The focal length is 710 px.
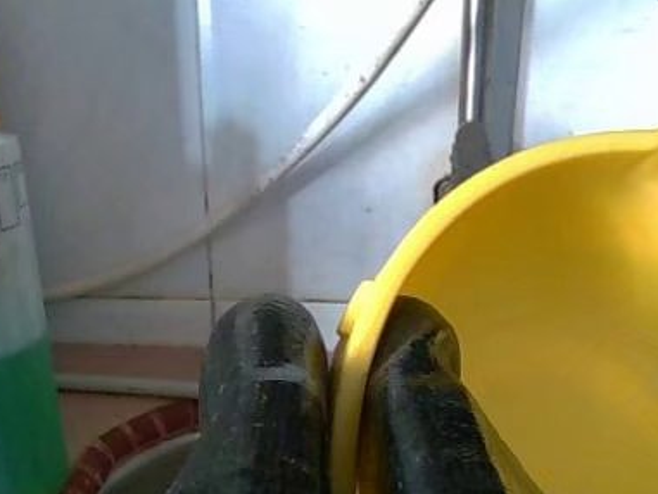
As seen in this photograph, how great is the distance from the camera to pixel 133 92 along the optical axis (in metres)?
0.433

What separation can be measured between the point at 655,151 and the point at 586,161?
0.015 metres

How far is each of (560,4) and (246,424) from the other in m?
0.406

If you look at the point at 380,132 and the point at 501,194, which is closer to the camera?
the point at 501,194

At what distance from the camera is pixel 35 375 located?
30.3cm

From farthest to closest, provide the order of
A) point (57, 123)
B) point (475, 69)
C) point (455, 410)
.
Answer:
point (57, 123), point (475, 69), point (455, 410)

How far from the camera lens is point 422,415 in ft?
0.229

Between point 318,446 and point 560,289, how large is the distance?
0.311 ft

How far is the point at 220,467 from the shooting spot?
0.062 metres

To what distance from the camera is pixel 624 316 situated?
15.3 centimetres

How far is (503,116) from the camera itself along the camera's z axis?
43.0 cm

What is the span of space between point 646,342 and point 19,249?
0.244 m

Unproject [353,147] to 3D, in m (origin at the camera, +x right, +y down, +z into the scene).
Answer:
(0.014, -0.060, 0.438)

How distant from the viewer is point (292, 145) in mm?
440

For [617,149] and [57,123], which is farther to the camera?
[57,123]

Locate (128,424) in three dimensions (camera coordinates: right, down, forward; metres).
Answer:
(-0.116, 0.102, 0.386)

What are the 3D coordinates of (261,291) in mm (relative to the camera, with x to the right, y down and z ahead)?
(-46, 30, 465)

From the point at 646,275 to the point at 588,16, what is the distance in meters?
0.311

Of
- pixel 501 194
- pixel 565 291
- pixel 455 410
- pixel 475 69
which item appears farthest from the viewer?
pixel 475 69

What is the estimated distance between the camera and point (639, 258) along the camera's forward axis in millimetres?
147

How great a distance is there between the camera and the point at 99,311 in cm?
47.1

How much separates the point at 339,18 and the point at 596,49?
150mm

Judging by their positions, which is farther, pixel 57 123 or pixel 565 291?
pixel 57 123
